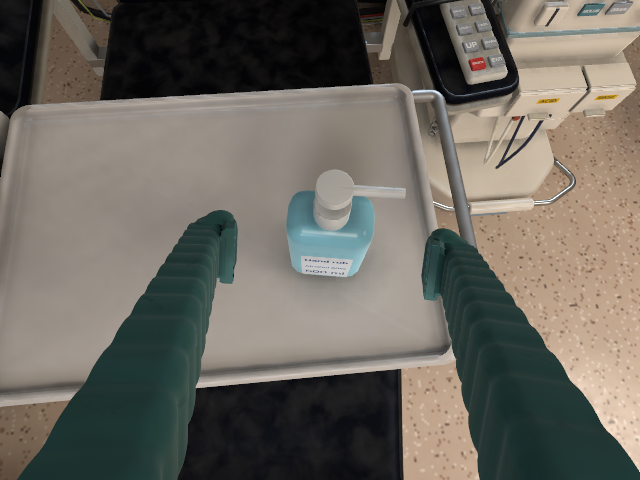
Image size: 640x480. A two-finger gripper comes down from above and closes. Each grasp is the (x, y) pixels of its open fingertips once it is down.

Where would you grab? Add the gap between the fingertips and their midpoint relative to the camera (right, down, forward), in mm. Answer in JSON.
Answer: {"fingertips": [[346, 164], [347, 244]], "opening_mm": 67, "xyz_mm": [21, -29, 316]}

